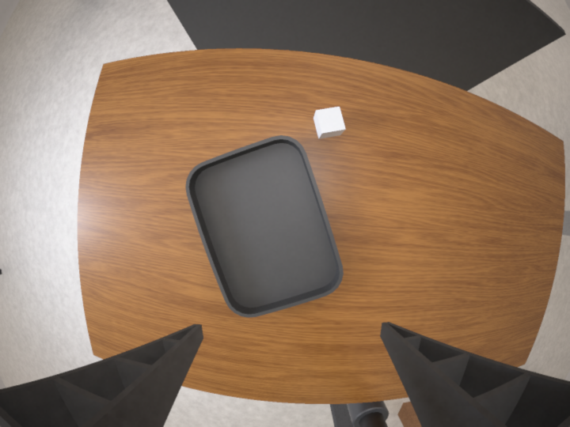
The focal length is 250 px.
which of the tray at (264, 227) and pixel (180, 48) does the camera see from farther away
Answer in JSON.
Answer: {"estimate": "pixel (180, 48)"}
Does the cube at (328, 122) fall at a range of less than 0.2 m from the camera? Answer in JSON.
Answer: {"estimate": false}
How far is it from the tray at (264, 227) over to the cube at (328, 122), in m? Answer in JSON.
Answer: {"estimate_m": 0.199}
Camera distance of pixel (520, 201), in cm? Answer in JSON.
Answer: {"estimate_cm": 41.5}
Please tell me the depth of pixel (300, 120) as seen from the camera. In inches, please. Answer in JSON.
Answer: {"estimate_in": 16.2}
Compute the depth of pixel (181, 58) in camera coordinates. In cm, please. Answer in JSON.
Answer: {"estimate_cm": 40.5}
